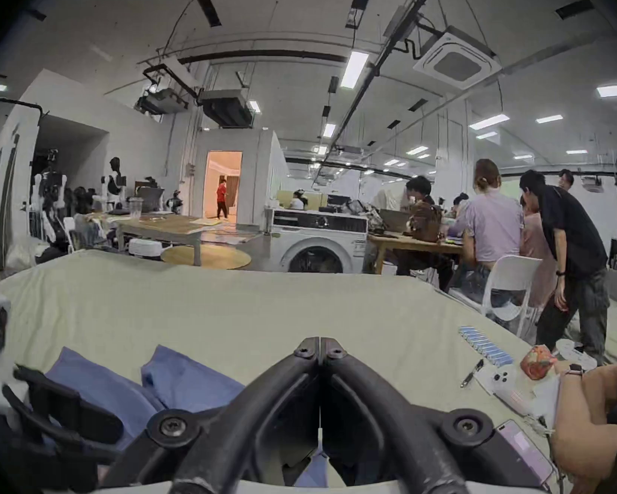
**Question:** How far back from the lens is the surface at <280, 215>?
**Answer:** Roughly 4.1 feet

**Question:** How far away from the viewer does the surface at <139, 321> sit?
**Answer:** Roughly 1.3 feet

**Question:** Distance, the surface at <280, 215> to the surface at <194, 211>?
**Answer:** Roughly 18.7 feet

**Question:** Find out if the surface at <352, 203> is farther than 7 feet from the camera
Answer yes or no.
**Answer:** No

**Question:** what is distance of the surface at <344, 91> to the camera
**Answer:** Roughly 19.9 feet

